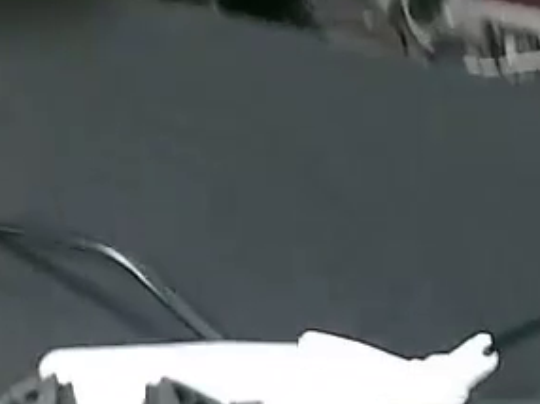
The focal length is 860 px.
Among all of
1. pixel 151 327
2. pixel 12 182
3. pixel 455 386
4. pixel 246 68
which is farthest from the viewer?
pixel 246 68

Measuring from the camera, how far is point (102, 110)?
348 mm

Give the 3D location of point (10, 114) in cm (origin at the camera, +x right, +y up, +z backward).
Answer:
(-10.4, 3.6, -33.9)

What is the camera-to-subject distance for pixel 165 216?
1.044 feet

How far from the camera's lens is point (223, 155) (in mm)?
343

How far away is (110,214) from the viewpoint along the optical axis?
314 millimetres

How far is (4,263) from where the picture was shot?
0.959 ft

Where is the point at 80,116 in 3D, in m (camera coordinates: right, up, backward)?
(-0.077, 0.035, -0.345)

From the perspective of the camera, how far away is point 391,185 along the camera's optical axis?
34.7 centimetres

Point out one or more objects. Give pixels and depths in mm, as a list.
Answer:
- white connector [388,380]: 258 mm

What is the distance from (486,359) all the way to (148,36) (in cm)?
21.5

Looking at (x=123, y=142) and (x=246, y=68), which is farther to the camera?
(x=246, y=68)

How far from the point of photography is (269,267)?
0.311 meters

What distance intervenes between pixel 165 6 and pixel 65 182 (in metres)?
0.115

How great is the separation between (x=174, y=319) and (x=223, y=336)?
0.058ft

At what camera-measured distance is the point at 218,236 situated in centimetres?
31.5

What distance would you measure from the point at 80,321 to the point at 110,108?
0.103 meters

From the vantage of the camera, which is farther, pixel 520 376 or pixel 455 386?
pixel 520 376
